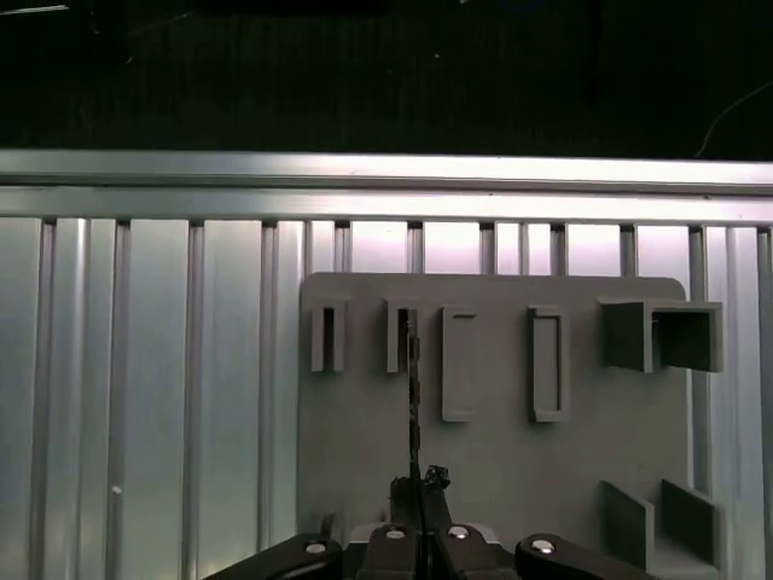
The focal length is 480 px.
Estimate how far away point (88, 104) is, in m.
1.006
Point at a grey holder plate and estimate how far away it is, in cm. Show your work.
Position in the image: (562, 441)
Endpoints: (300, 422), (688, 428)
Span in the image = sqrt((688 - 300)^2 + (428 - 422)^2) = 388 px
Actual span ≈ 20.8 cm
Depth = focal length * actual span / span in the image = 480 * 20.8 / 388 = 25.7 cm
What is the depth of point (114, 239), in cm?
25.6
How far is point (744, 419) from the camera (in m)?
0.263
